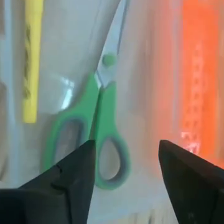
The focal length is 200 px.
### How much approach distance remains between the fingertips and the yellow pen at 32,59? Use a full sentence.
The approach depth from the fingertips to the yellow pen at 32,59 is about 4.9cm.

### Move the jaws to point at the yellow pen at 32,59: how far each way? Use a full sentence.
Aligning the claw with the yellow pen at 32,59 in the gripper's own frame takes 6.4cm to the left and 4.2cm up.

